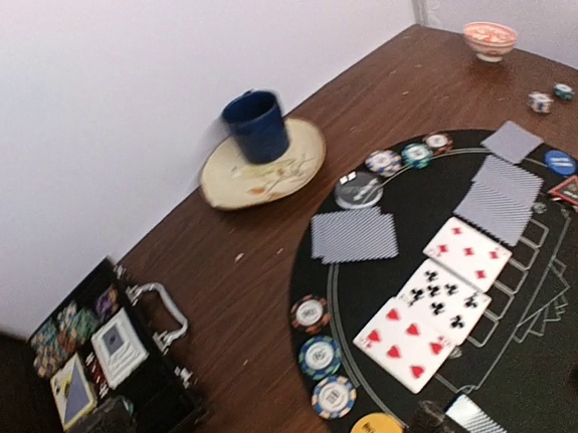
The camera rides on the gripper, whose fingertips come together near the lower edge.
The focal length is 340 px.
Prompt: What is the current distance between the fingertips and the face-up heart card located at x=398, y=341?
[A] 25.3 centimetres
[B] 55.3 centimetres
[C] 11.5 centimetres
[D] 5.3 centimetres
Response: [A]

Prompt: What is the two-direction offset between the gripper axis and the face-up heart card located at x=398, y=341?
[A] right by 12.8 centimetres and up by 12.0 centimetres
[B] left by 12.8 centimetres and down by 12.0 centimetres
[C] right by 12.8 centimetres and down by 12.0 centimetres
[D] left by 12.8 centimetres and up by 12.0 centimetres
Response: [C]

